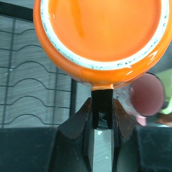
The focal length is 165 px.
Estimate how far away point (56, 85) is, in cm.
35.0
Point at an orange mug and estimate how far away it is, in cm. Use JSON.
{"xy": [105, 31], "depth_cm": 9.7}
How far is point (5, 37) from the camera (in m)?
0.319
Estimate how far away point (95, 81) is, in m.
0.098
